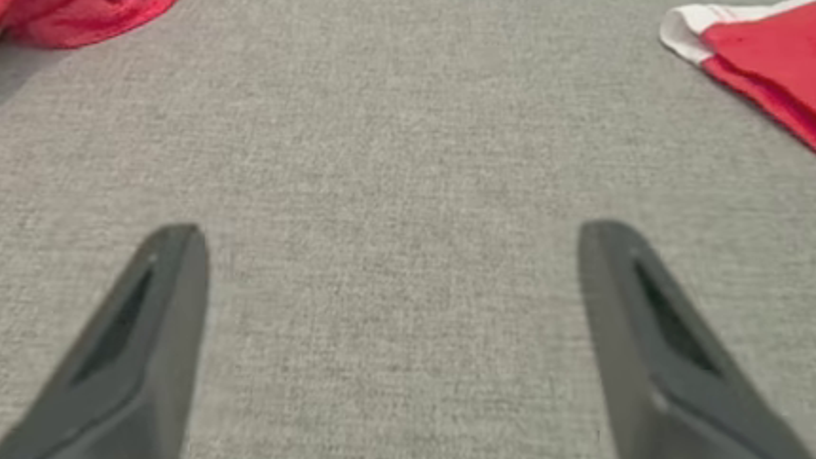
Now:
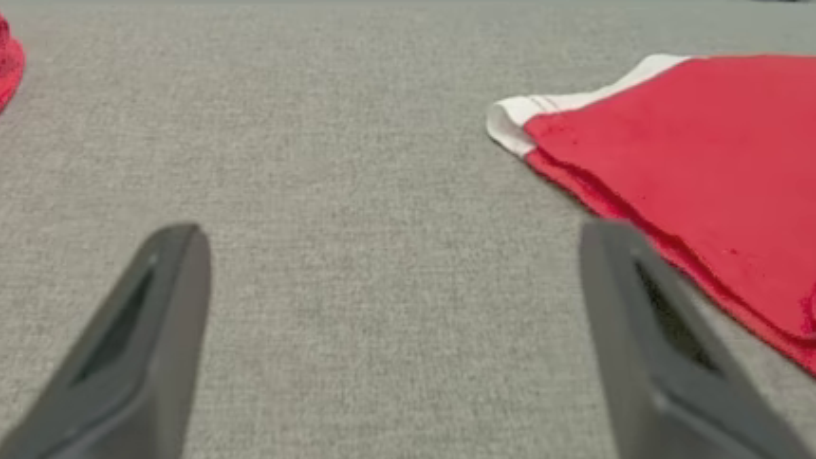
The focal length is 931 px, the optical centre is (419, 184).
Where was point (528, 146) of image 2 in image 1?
[705, 54]
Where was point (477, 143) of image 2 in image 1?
[649, 49]
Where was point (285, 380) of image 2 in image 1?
[476, 252]
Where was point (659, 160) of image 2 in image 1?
out of view
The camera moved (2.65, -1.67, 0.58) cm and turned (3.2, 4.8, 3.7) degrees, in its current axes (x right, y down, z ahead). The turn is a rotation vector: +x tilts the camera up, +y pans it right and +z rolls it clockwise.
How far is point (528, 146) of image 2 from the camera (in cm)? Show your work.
Match in image 1: (705, 54)
Lens distortion: small
Corrected for the turn = (705, 54) rotated by (-3.2, -4.8, -3.7) degrees = (613, 94)
Disparity in x = 613 - 528 = 85 px
Pixels from centre = 613 - 419 = 194 px
Depth = (focal length × move right - pixels from centre × move ahead) / disparity = (931 × 2.65 - 194 × 0.58) / 85 = (2467.15 - 112.52) / 85 = 2354.63 / 85 = 27.7 cm
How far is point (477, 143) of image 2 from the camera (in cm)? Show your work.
Match in image 1: (649, 49)
Lens distortion: small
Corrected for the turn = (649, 49) rotated by (-3.2, -4.8, -3.7) degrees = (559, 92)
Disparity in x = 559 - 477 = 82 px
Pixels from centre = 559 - 419 = 140 px
Depth = (focal length × move right - pixels from centre × move ahead) / disparity = (931 × 2.65 - 140 × 0.58) / 82 = (2467.15 - 81.2) / 82 = 2385.95 / 82 = 29.1 cm
